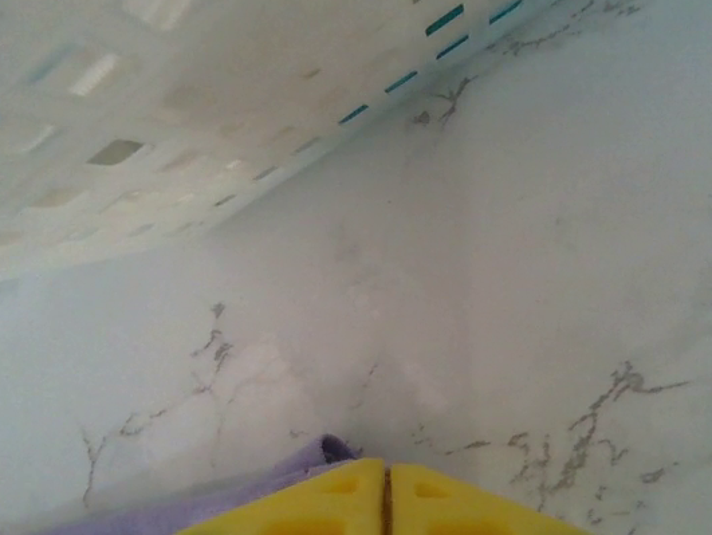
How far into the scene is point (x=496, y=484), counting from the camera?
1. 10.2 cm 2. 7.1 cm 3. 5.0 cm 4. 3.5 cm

1.

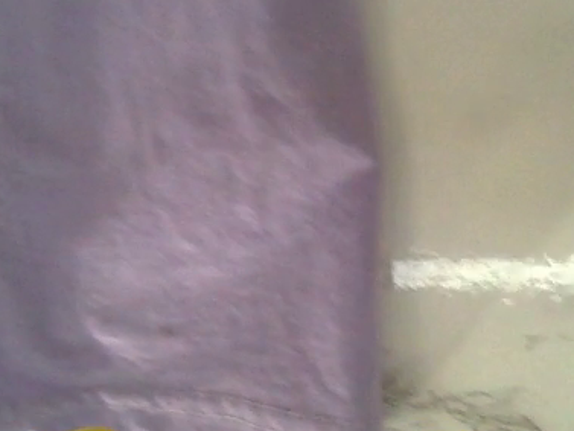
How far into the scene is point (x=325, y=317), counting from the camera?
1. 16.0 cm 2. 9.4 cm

1.

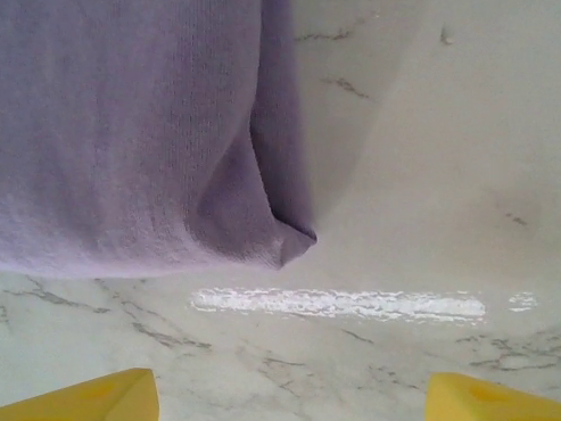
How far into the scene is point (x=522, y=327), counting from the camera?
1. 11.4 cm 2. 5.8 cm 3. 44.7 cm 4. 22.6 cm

1.

